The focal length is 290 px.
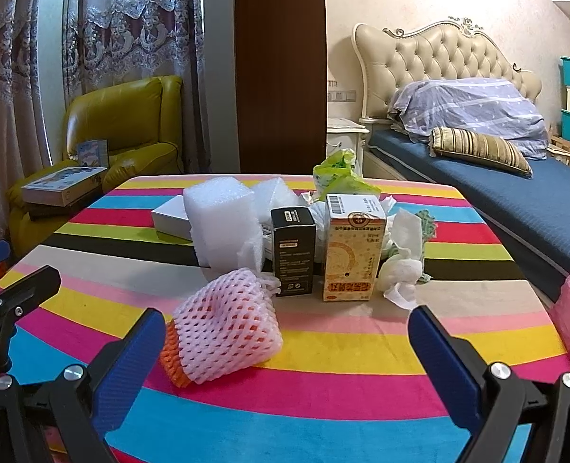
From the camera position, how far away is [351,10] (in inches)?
64.53

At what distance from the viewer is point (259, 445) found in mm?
167

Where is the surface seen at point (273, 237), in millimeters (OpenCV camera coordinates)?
(-11, 6, 274)

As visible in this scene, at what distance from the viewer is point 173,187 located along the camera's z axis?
61.9 cm

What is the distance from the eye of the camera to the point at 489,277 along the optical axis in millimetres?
308

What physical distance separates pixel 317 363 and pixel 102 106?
5.957 feet

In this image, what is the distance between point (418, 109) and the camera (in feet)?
4.99

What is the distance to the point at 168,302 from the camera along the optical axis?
0.30 m

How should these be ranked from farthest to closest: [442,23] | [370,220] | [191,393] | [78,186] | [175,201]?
[442,23] → [78,186] → [175,201] → [370,220] → [191,393]

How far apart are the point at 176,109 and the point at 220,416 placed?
176.9 centimetres

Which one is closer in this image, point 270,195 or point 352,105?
point 270,195

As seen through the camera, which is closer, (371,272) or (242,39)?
(371,272)

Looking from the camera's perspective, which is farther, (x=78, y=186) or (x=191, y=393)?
(x=78, y=186)

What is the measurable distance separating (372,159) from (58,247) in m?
1.88

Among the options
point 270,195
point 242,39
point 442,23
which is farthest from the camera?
point 442,23

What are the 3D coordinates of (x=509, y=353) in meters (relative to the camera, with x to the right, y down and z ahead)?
(0.219, 0.120, 0.205)

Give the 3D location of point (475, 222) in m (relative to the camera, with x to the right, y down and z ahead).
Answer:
(0.332, -0.016, 0.435)

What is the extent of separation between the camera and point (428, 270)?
1.089ft

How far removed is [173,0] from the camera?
1.36 metres

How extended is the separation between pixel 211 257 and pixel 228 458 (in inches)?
8.72

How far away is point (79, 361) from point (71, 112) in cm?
189.9

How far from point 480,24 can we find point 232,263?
9.434ft

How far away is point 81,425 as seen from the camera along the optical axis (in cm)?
4.5
